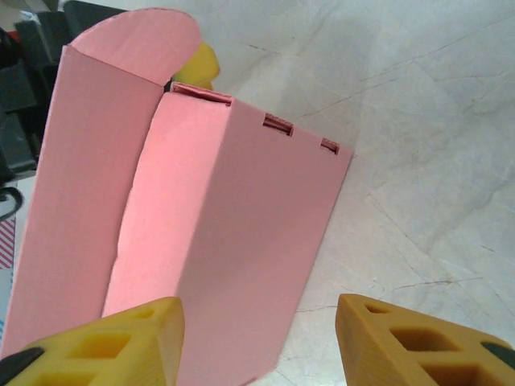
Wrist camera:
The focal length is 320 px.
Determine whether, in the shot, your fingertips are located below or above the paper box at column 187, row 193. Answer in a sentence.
In the shot, the fingertips are below the paper box at column 187, row 193.
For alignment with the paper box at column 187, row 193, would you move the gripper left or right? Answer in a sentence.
It's left for the paper box.
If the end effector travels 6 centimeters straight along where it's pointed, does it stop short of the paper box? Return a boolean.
false
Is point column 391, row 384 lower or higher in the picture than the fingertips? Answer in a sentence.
In the picture, point column 391, row 384 appears lower than the fingertips.
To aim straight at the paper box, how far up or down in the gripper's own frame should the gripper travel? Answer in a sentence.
Offset is 2.1 centimeters up.
